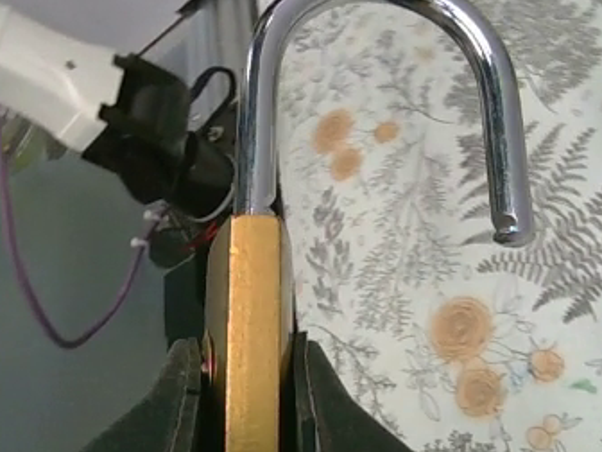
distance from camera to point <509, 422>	14.7 in
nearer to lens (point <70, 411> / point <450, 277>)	Point <450, 277>
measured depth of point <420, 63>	21.3 in
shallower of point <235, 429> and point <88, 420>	Point <235, 429>
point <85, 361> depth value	25.6 in
